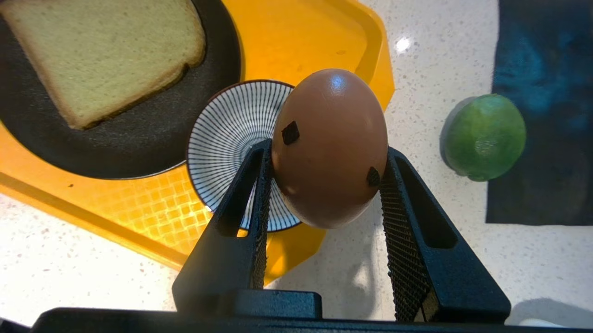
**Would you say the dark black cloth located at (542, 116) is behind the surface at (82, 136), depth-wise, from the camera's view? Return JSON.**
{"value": true}

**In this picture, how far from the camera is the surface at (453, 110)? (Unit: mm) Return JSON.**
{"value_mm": 316}

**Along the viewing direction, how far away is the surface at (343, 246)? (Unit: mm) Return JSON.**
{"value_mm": 295}

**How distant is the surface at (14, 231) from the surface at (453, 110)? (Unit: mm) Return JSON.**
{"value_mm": 434}

